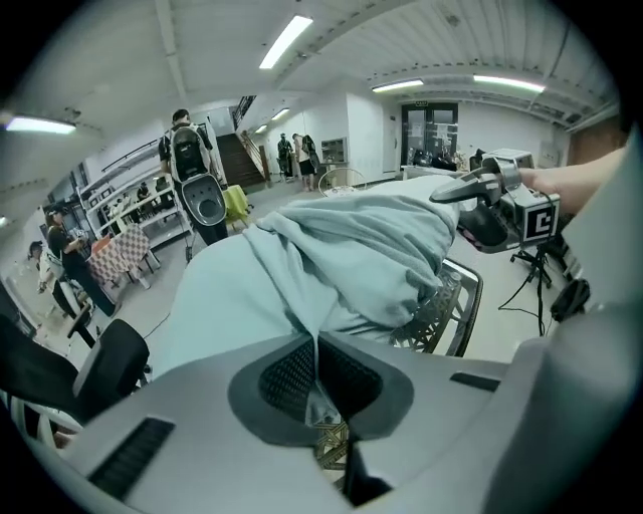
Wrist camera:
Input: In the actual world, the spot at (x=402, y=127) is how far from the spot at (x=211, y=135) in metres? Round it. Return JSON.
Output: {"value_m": 6.6}
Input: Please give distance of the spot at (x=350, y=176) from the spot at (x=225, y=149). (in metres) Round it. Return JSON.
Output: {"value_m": 5.7}
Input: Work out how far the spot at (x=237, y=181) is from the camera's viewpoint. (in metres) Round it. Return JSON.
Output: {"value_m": 4.8}
